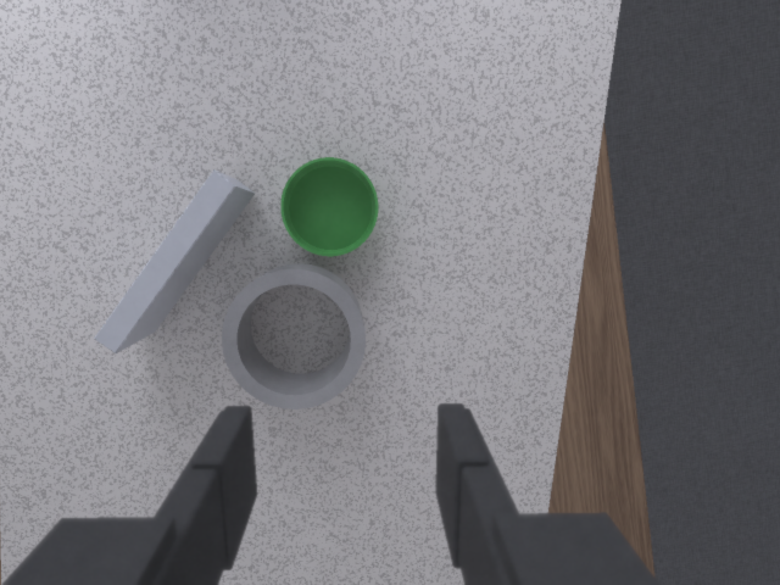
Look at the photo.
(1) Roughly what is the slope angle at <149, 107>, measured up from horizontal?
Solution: 0 degrees
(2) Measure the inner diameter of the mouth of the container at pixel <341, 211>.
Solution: 6 cm
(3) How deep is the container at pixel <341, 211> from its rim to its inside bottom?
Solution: 2 cm
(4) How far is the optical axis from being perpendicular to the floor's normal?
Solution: 80 degrees
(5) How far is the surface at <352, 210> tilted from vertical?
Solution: 90 degrees
